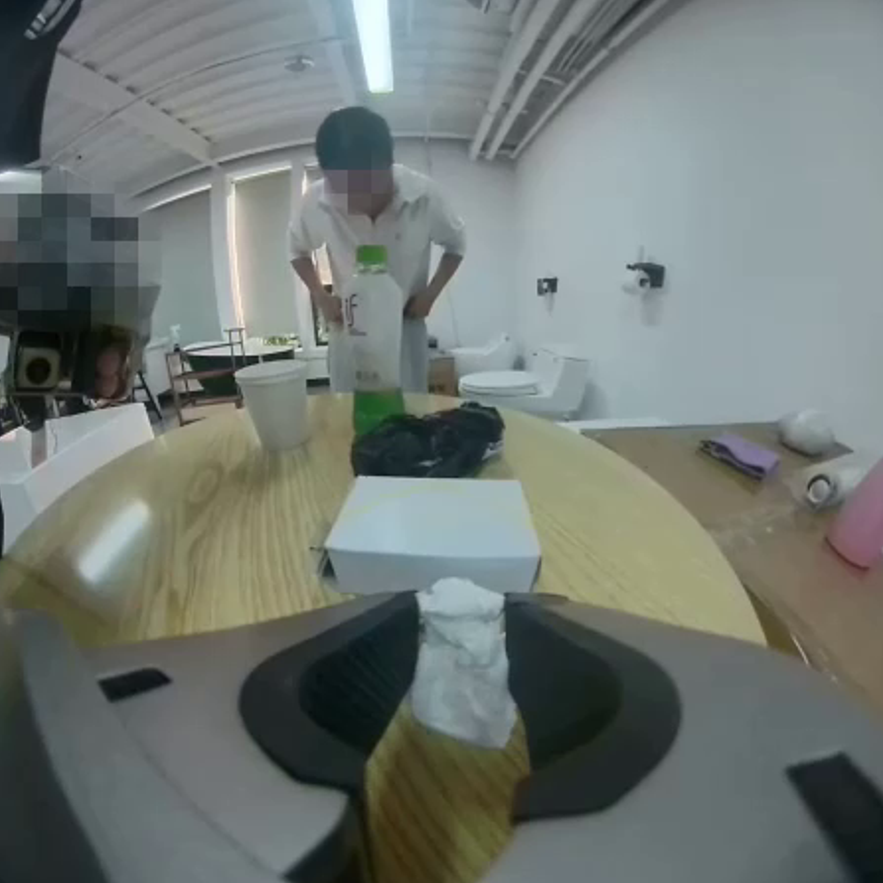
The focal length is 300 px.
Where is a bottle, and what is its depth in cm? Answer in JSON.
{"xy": [372, 297], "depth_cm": 24.9}
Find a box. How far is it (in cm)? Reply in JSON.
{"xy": [400, 532], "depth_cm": 13.6}
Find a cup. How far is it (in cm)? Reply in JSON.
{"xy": [275, 400], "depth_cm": 25.2}
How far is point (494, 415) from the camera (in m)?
0.250
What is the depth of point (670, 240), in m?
0.976
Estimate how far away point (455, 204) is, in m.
2.608
